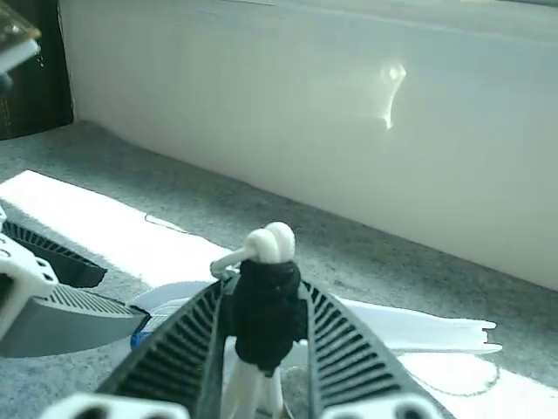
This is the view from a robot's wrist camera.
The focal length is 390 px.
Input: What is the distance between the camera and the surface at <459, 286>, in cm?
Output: The surface at <459, 286> sits 41.8 cm from the camera.
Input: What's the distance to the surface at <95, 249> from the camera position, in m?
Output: Along the camera's viewing axis, the surface at <95, 249> is 0.399 m out.
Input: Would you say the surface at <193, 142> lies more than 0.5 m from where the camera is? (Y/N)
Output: Y
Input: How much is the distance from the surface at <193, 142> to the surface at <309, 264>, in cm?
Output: The real-world distance between the surface at <193, 142> and the surface at <309, 264> is approximately 28.5 cm.
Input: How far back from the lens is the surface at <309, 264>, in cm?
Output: In camera coordinates, the surface at <309, 264> has a depth of 42.0 cm.
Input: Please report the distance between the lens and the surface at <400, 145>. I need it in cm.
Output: The estimated depth of the surface at <400, 145> from the camera is 44.9 cm.
